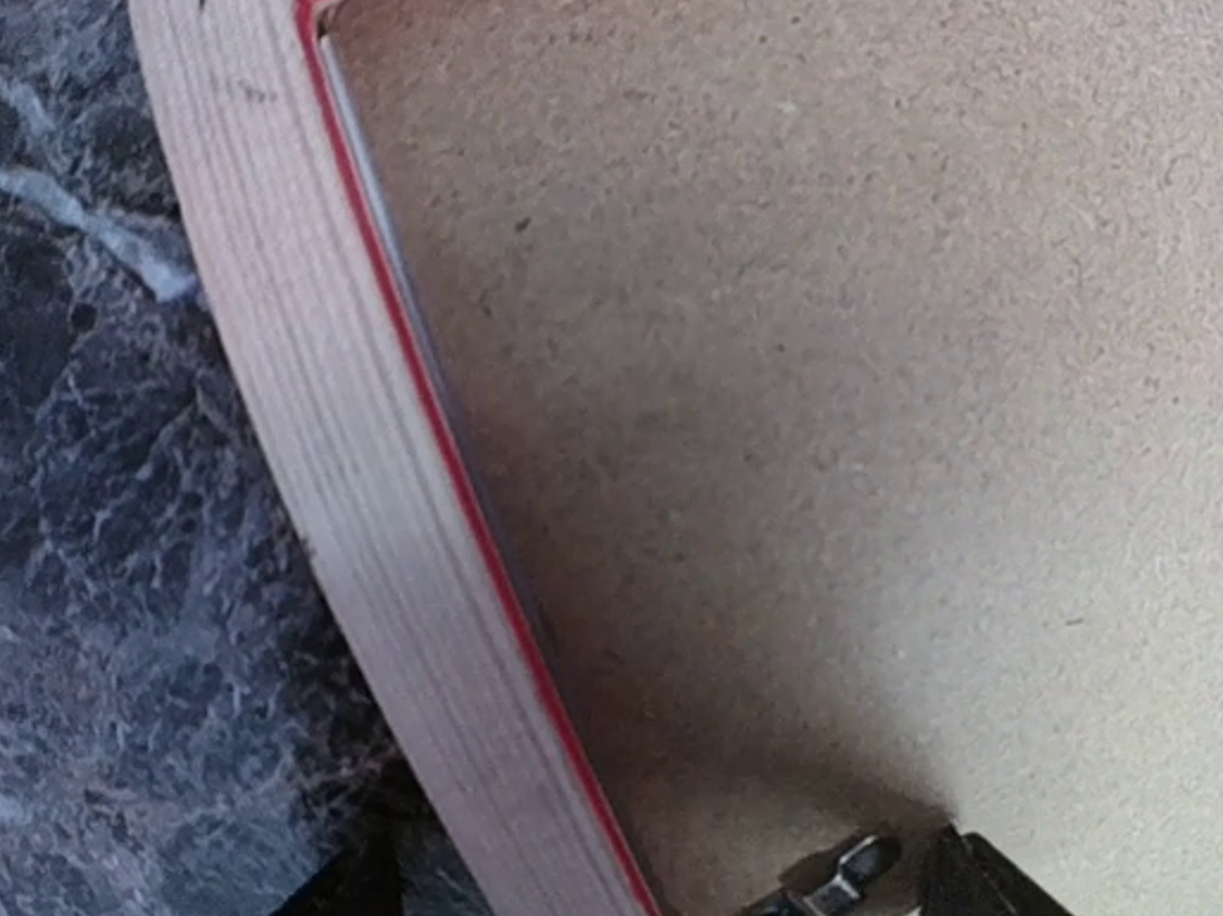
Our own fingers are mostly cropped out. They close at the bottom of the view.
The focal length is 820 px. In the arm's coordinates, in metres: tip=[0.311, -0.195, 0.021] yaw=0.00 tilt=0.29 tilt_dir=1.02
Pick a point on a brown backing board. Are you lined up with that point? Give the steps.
Brown backing board: at (919, 277)
Spot straight below the gripper: (662, 890)
Error right in the picture ≈ 0.027 m
Error up in the picture ≈ 0.073 m
Picture right, in the arm's axes = (cos(yaw), sin(yaw)) = (cos(0.00), sin(0.00)) = (1.000, 0.000)
Picture up, in the arm's axes = (-sin(yaw), cos(yaw)) = (0.000, 1.000)
Move = error right × picture right + error up × picture up = 0.027 × (1.000, 0.000) + 0.073 × (0.000, 1.000) = (0.027, 0.073) m
Target = tip + move = (0.311, -0.195) + (0.027, 0.073) = (0.338, -0.122) m
Distance to move = √(0.027² + 0.073²) = 0.078 m
Lined up (within 0.02 m)? 0.078 ≥ 0.02, so no
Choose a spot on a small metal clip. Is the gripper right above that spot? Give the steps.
Small metal clip: at (845, 871)
Spot straight below the gripper: (662, 890)
Error right in the picture ≈ 0.023 m
Error up in the picture ≈ 0.001 m
Picture right, in the arm's axes = (cos(yaw), sin(yaw)) = (cos(0.00), sin(0.00)) = (1.000, 0.000)
Picture up, in the arm's axes = (-sin(yaw), cos(yaw)) = (0.000, 1.000)
Move = error right × picture right + error up × picture up = 0.023 × (1.000, 0.000) + 0.001 × (0.000, 1.000) = (0.023, 0.001) m
Target = tip + move = (0.311, -0.195) + (0.023, 0.001) = (0.334, -0.194) m
Distance to move = √(0.023² + 0.001²) = 0.023 m
Lined up (within 0.02 m)? 0.023 ≥ 0.02, so no
